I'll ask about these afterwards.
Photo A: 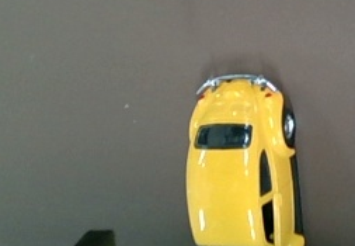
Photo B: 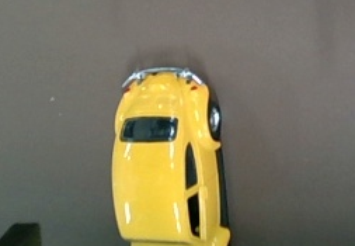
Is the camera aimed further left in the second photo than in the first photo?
no
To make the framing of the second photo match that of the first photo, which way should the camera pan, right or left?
left
